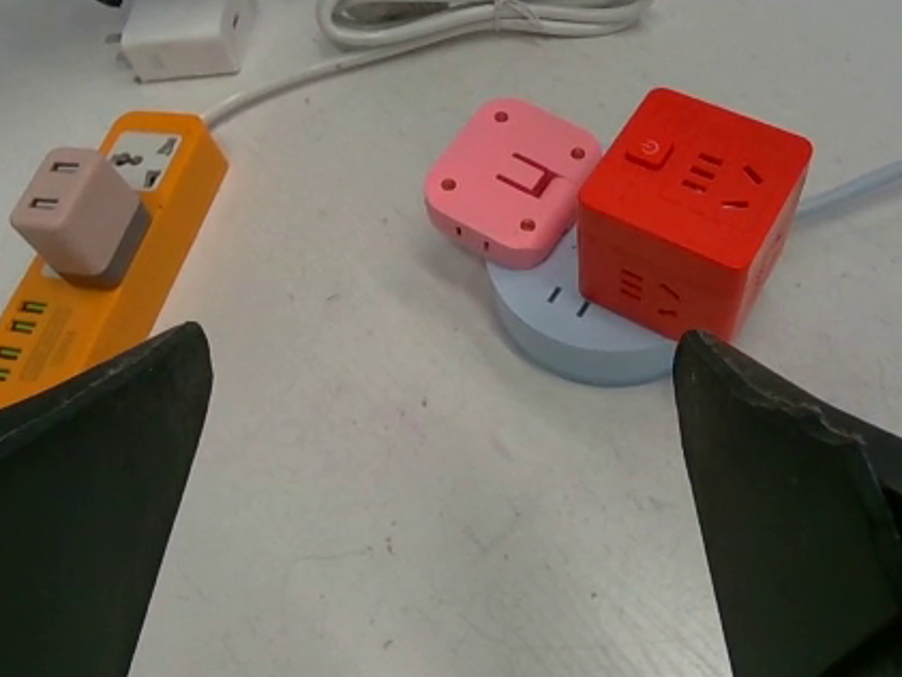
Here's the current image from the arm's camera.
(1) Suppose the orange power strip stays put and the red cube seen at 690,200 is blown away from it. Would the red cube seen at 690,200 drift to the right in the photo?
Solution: yes
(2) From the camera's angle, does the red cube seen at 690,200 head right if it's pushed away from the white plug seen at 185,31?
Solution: yes
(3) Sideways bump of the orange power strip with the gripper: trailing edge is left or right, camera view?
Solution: right
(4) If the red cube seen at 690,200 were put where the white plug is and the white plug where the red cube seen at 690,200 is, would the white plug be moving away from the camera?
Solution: no
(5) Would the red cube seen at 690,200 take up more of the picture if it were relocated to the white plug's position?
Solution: no
